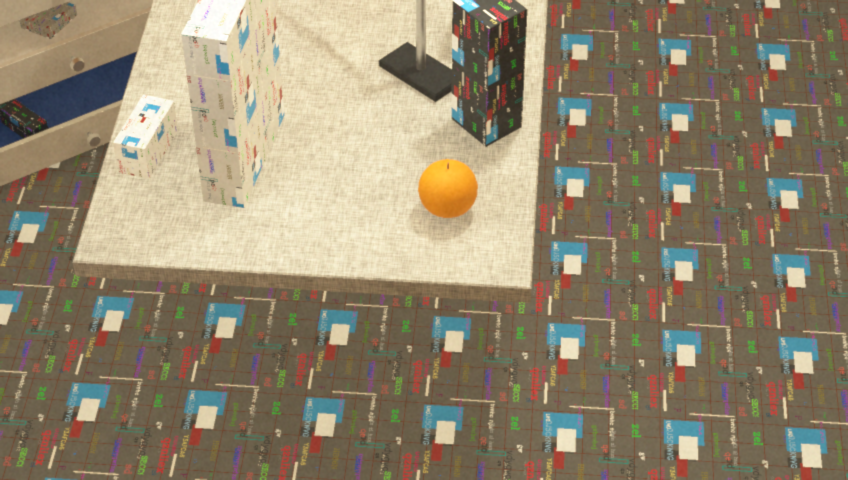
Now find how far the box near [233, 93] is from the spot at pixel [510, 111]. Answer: 41 centimetres
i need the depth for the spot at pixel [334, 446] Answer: 304 centimetres
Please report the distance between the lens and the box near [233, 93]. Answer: 220 centimetres
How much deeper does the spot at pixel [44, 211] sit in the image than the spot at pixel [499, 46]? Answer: 113 centimetres
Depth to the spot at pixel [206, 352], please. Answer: 319 centimetres
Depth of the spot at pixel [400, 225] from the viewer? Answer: 232 centimetres
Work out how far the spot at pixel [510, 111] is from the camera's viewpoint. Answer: 241 centimetres
